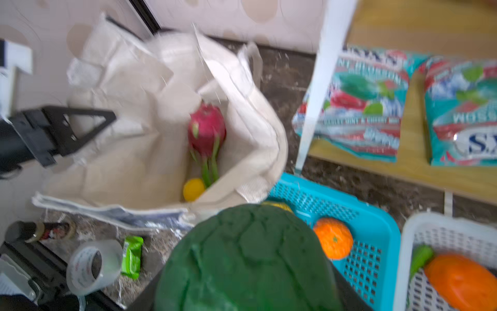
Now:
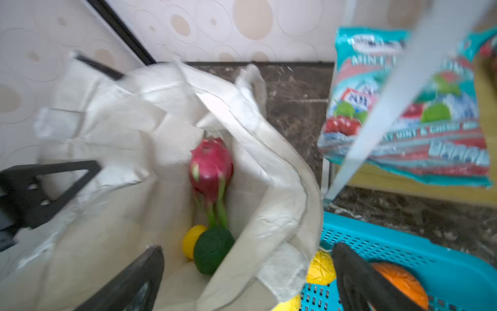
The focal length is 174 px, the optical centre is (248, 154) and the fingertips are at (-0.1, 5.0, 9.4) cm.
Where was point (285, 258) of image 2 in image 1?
[257, 182]
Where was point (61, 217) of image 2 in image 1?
[83, 152]
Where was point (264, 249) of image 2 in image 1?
[243, 177]
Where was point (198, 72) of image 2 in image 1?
[209, 41]
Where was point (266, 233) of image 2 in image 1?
[246, 170]
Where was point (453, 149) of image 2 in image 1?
[379, 135]
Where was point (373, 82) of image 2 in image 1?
[338, 79]
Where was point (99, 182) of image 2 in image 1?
[113, 129]
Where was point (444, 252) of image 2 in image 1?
[364, 206]
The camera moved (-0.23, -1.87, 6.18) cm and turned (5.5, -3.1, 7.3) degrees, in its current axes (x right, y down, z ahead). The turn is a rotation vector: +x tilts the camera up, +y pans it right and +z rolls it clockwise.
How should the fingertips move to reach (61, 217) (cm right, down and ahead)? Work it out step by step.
Same point in image 1: (83, 152)
Lens distortion: small
Corrected for the turn = (83, 152) rotated by (-5.5, 3.1, -7.3) degrees = (101, 188)
Disparity in x = 101 - 61 = 40 px
Pixels from centre = 101 - 248 = -147 px
Depth = (focal length · move right - pixels from centre · move ahead) / disparity = (174 · (-0.23) - (-147) · 6.18) / 40 = (-40.02 - (-908.46)) / 40 = 868.44 / 40 = 21.7 cm
Right of the camera ≈ -23.5 cm
Down from the camera ≈ 7.4 cm
From the fingertips = (right, down, depth) - fingertips = (-23.5, 7.4, 21.7) - (-0.1, 5.0, 9.4) = (-23.4, 2.4, 12.3) cm
Between the fingers? no
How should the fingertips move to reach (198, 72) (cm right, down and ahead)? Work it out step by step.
Same point in image 1: (209, 41)
Lens distortion: small, but non-square pixels can throw off triangulation
Depth by eye ≈ 19.0 cm
Right of the camera ≈ -5.5 cm
Down from the camera ≈ -8.3 cm
From the fingertips = (right, down, depth) - fingertips = (-5.5, -8.3, 19.0) - (-0.1, 5.0, 9.4) = (-5.4, -13.3, 9.6) cm
Between the fingers? no
